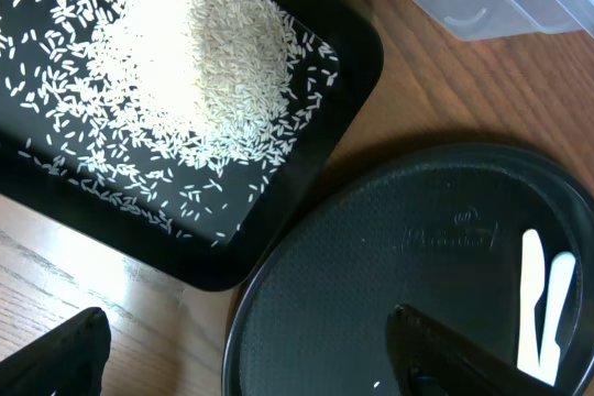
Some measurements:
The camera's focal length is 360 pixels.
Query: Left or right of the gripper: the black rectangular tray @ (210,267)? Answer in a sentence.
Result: With respect to the fingers, the black rectangular tray is located on the left.
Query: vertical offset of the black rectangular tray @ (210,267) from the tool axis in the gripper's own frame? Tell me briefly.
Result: It's 8.1 cm down.
